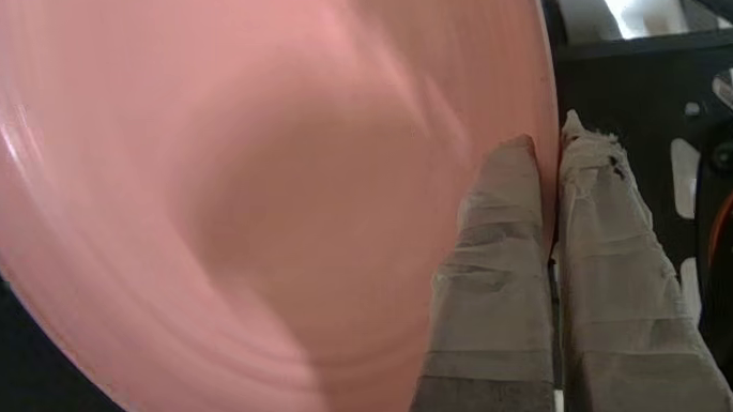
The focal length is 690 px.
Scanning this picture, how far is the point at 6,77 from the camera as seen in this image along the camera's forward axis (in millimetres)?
192

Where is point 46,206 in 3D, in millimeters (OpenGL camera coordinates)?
(-81, 0, -197)

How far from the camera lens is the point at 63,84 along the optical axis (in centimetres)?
19.4

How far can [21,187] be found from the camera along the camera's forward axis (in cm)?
19.5

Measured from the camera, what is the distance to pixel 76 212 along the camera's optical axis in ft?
0.651

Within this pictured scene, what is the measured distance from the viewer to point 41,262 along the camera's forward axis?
7.72 inches

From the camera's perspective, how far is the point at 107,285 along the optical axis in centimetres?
19.8

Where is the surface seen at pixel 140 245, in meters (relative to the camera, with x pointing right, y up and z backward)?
(-0.058, -0.010, -0.198)

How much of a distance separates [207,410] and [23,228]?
6.7cm

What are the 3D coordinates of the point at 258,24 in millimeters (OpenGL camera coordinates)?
(-25, 44, -174)

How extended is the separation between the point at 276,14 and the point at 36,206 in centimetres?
8.2

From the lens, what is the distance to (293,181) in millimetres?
181

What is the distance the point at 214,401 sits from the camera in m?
0.189

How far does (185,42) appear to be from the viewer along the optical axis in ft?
0.610
